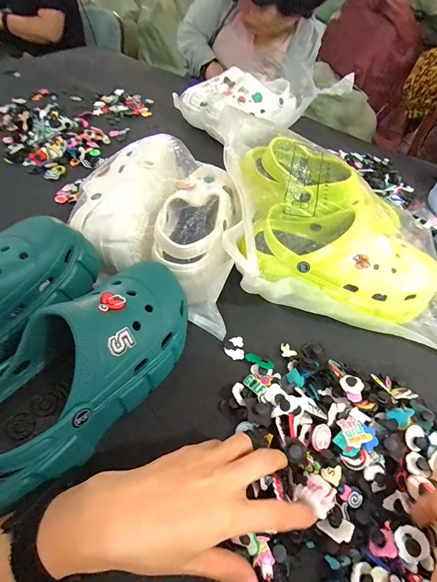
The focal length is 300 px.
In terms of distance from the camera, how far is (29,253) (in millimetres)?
299

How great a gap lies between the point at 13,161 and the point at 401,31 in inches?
92.22

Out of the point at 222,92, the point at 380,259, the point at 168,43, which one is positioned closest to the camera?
the point at 380,259

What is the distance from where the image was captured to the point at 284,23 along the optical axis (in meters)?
0.788

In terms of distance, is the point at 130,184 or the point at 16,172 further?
the point at 16,172

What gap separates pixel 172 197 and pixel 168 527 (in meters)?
0.367

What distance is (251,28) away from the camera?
89.2 cm

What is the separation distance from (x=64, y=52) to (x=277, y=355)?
131.2 cm

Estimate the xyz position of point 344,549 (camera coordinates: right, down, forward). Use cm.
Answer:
(10.4, 21.5, 24.9)

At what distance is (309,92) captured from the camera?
74.4cm

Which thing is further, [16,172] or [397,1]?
[397,1]

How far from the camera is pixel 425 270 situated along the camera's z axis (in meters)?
0.379

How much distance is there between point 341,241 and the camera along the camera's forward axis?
36.2 cm

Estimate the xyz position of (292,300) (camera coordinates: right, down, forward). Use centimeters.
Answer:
(10.1, 1.3, 41.2)

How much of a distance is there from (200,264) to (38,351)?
0.644 ft

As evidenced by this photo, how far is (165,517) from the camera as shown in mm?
195

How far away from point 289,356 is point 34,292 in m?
0.292

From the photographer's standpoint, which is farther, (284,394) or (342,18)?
(342,18)

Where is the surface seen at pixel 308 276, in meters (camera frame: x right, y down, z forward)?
(0.116, -0.018, 0.384)

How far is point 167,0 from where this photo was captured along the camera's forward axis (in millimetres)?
1915

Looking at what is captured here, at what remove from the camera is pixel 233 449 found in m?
0.256

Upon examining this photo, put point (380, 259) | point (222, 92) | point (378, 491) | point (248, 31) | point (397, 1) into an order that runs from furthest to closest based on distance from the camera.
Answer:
point (397, 1), point (248, 31), point (222, 92), point (380, 259), point (378, 491)

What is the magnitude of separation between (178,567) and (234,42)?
47.12 inches
